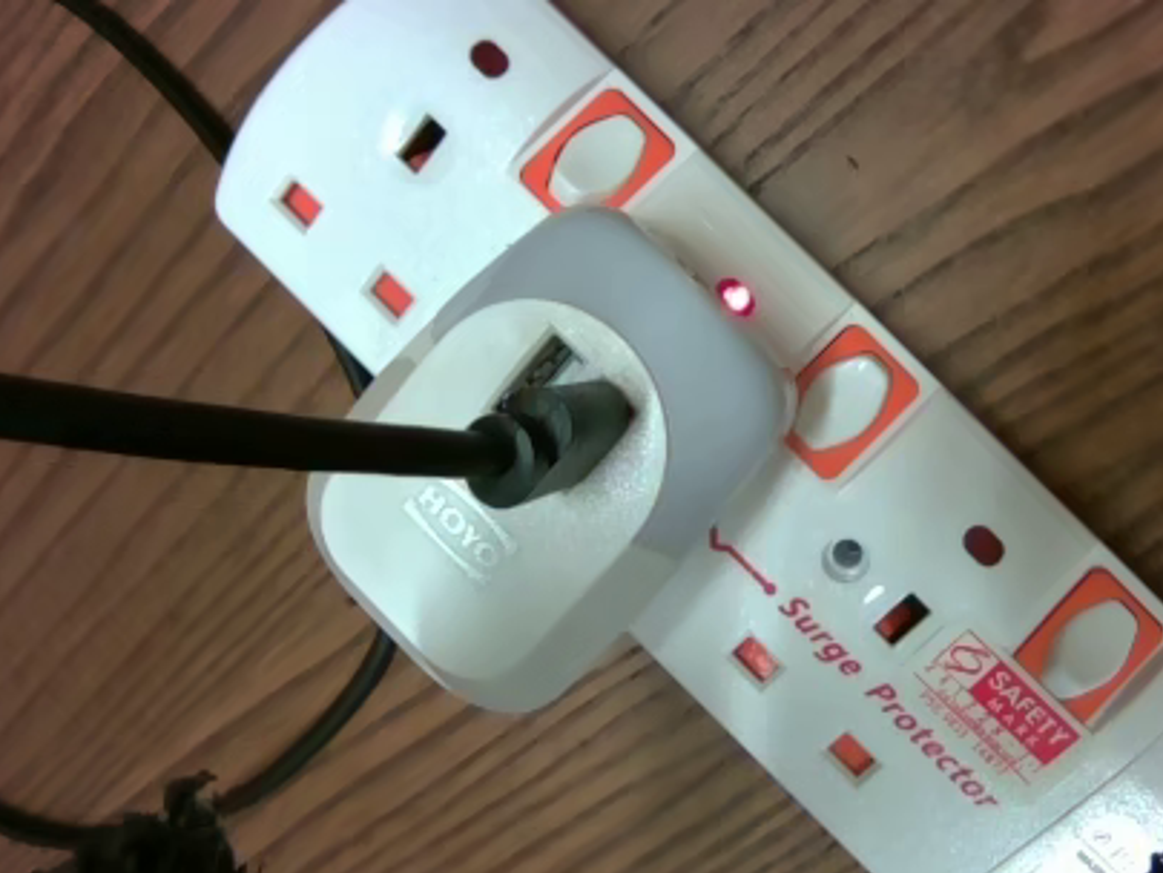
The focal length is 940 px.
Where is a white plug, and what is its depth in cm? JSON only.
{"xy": [506, 590], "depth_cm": 12.1}
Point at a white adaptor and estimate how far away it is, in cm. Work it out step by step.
Position in the image: (897, 618)
Endpoints: (539, 704), (895, 338)
Apparent size = √((895 − 539)² + (704 − 338)²) = 511 px
Physical size ≈ 7.7 cm
Distance from the camera = focal length × physical size ÷ apparent size = 940 × 7.7 ÷ 511 = 14.2 cm
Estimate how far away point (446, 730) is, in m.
0.197
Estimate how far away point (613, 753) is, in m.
0.190
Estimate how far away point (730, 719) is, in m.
0.157
